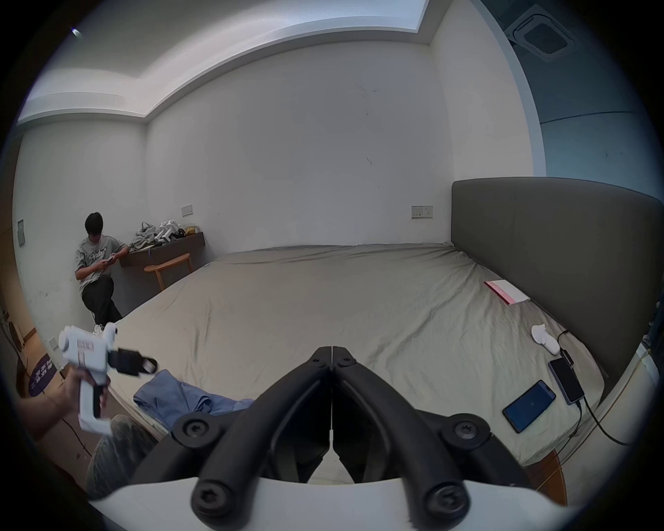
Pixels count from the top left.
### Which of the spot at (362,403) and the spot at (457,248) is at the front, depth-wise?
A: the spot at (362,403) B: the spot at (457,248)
A: the spot at (362,403)

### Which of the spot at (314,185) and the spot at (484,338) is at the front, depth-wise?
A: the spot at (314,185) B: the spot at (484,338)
B: the spot at (484,338)

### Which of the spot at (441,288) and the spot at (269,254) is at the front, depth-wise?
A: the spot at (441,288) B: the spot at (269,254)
A: the spot at (441,288)

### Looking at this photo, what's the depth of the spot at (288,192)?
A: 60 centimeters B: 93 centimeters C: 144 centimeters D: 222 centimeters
C: 144 centimeters

